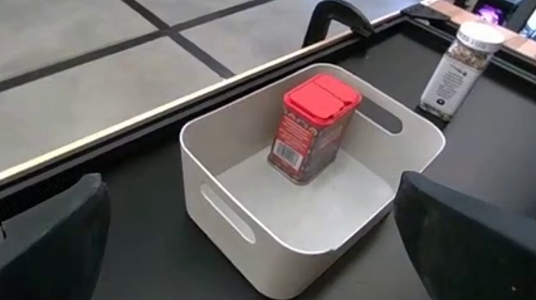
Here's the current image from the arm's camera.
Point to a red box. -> (312, 129)
